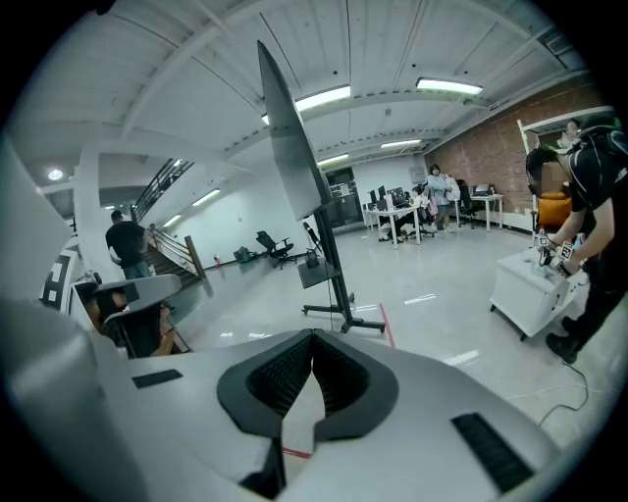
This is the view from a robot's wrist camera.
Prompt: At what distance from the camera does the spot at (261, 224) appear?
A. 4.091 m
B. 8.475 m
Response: A

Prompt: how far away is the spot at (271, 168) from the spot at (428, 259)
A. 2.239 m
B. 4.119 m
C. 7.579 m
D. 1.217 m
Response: B

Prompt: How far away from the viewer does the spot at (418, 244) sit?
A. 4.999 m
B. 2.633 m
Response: B

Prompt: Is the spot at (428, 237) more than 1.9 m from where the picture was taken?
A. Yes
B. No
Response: A

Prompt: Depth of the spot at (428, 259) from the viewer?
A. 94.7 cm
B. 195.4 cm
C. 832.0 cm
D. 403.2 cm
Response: B

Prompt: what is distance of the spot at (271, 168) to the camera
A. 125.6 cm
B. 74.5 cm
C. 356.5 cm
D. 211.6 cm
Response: C

